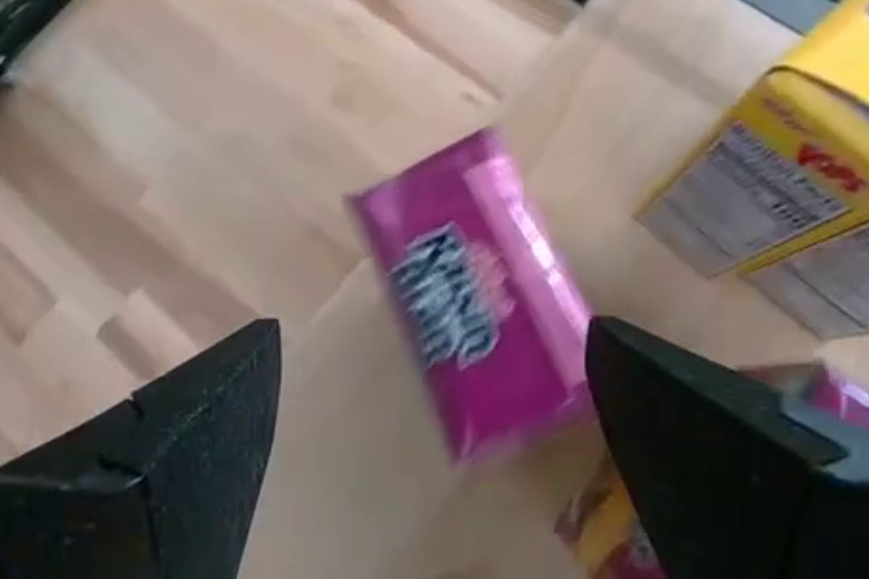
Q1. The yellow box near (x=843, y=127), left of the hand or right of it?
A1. right

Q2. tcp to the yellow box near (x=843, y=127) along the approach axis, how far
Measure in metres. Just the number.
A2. 0.041

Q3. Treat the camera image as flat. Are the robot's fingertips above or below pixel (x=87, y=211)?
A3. below

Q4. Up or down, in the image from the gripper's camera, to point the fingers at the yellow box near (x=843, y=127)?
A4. up

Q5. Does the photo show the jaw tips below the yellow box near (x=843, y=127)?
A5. yes

